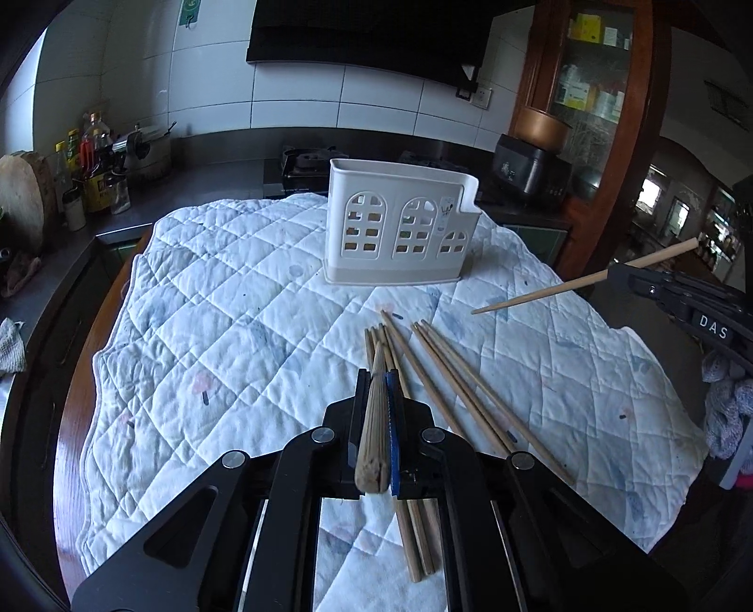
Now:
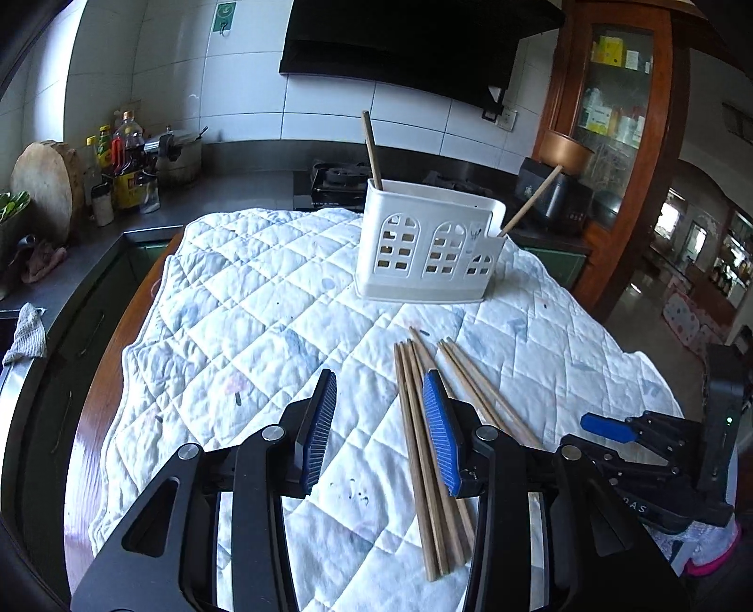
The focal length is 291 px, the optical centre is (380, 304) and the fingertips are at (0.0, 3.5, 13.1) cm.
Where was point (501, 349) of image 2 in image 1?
[481, 329]
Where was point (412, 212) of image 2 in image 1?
[378, 189]
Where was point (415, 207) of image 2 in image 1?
[380, 185]
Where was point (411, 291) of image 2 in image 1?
[381, 273]
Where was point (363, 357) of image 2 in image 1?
[332, 345]
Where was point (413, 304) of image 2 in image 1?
[385, 287]
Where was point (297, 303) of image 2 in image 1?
[264, 293]
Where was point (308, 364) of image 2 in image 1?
[275, 356]
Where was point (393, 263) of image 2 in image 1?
[361, 245]
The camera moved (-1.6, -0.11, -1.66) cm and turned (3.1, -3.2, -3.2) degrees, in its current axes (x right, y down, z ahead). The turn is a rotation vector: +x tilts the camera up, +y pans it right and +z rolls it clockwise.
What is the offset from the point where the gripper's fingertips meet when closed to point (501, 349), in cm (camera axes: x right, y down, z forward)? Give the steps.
Same point in image 1: (481, 329)
Lens distortion: small
With the camera's turn undone = (481, 329) rotated by (-3.1, 3.2, 3.2) degrees = (498, 352)
Shift in x = 498 - 501 = -3 px, too small to triangulate
Depth by eye ≈ 34.5 cm
Right of the camera ≈ 15.5 cm
Down from the camera ≈ 5.8 cm
Offset = (right, down, depth) - fingertips = (15.5, 5.8, 34.5) - (0.0, 3.5, 13.1) = (15.5, 2.3, 21.4) cm
Would closing now pinch that exact spot? no
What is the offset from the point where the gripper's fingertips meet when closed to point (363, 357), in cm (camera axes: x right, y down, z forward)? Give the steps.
Same point in image 1: (332, 345)
Lens distortion: small
With the camera's turn undone = (332, 345) rotated by (-3.1, 3.2, 3.2) degrees = (346, 358)
Shift in x = 346 - 363 = -17 px
Pixels from centre = 346 - 380 = -34 px
Depth = (focal length * move right - pixels from centre * move ahead) / shift = (291 * (-1.6) - (-34) * (-1.66)) / (-17) = (-465.6 - 56.44) / (-17) = -522.04 / (-17) = 30.7 cm
Right of the camera = (x - centre x) * depth / focal length = (363 - 380) * 30.7 / 291 = -1.8 cm
Down from the camera = (y - centre y) * depth / focal length = (357 - 304) * 30.7 / 291 = 5.6 cm
Offset = (right, down, depth) - fingertips = (-1.8, 5.6, 30.7) - (0.0, 3.5, 13.1) = (-1.8, 2.1, 17.6) cm
Would closing now pinch that exact spot? no
